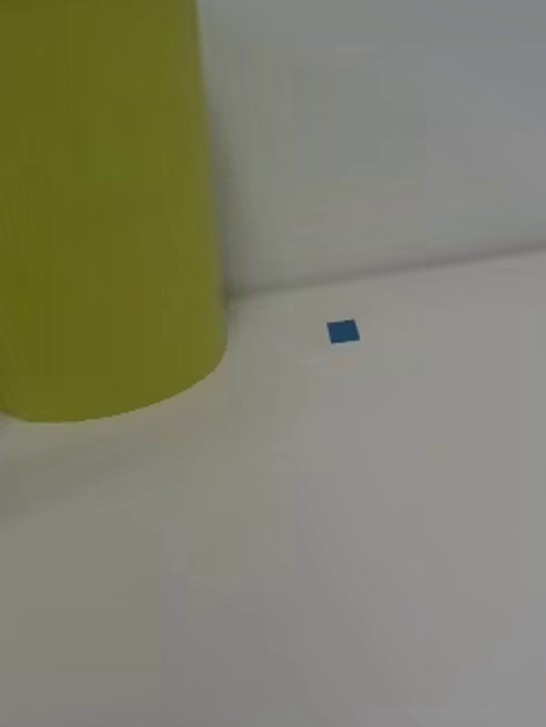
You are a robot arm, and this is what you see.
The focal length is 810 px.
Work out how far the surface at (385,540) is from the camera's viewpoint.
about 0.326 m
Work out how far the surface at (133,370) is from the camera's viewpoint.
about 0.464 m
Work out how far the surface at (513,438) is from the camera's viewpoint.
about 0.387 m
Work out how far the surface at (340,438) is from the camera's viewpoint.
about 0.409 m
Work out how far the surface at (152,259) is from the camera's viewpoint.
about 0.447 m
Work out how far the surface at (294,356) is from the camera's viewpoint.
about 0.512 m
